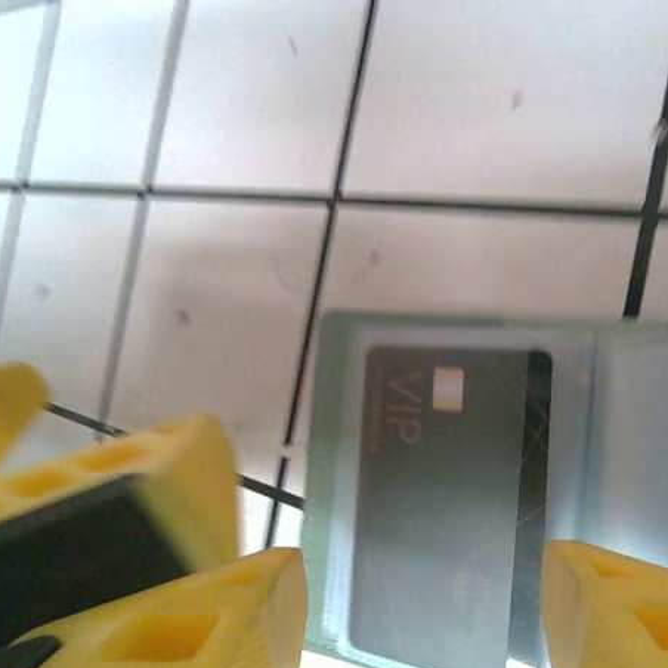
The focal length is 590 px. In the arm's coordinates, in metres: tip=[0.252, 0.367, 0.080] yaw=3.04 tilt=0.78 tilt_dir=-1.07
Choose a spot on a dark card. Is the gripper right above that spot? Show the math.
Dark card: at (445, 517)
Where the gripper would land: (541, 529)
Offset right in the image: about -0.027 m
Offset up in the image: about 0.002 m
Image right, in the arm's axes = (cos(yaw), sin(yaw)) = (cos(3.04), sin(3.04)) = (-0.995, 0.101)
Image up, in the arm's axes = (-sin(yaw), cos(yaw)) = (-0.101, -0.995)
Move = offset right * image right + offset up * image up = -0.027 * (-0.995, 0.101) + 0.002 * (-0.101, -0.995) = (0.027, -0.005) m
Goal = tip + move = (0.252, 0.367) + (0.027, -0.005) = (0.279, 0.362) m
Distance to move = sqrt(0.027^2 + (-0.005)^2) = 0.027 m
Lined up (within 0.02 m)? 0.027 >= 0.02, so no
